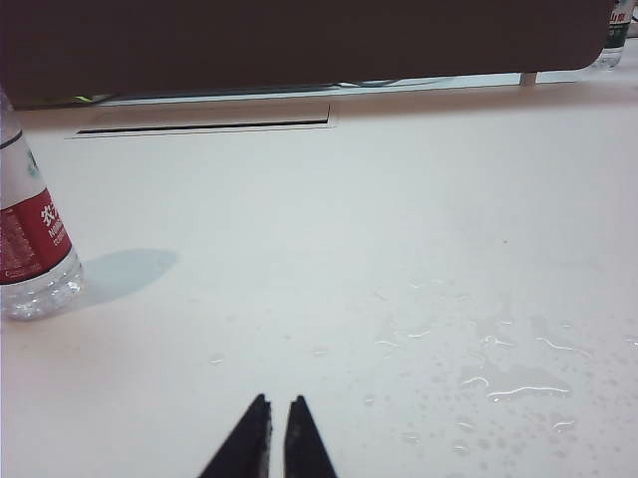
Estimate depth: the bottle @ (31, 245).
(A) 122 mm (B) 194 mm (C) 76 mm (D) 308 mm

D

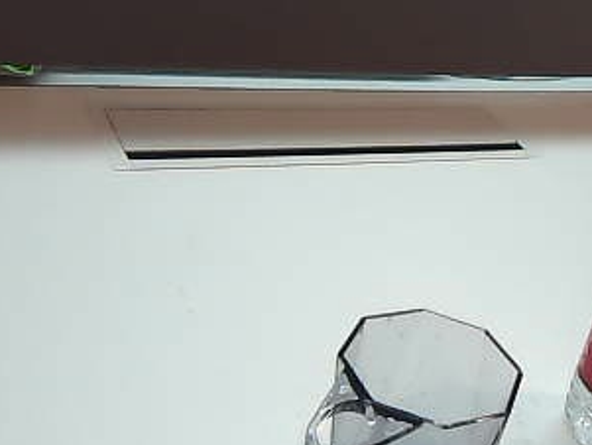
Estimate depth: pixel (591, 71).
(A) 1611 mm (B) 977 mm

B

